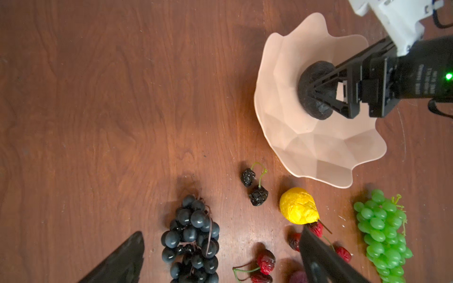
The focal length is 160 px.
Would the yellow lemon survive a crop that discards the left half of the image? yes
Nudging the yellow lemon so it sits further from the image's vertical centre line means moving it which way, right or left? right
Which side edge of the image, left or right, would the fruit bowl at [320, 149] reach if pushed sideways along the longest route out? left
